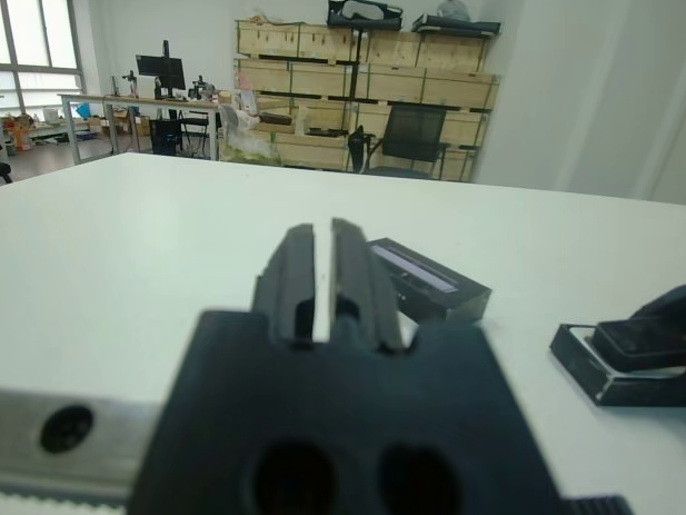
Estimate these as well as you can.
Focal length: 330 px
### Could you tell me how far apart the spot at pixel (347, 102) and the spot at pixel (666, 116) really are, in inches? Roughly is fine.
88 inches

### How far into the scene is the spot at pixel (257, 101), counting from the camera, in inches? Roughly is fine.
111 inches

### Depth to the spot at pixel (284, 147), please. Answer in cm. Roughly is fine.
273 centimetres

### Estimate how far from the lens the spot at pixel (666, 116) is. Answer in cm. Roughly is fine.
229 centimetres

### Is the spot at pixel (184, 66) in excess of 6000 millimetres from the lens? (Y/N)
N

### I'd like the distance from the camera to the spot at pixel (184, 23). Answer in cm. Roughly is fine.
313 centimetres

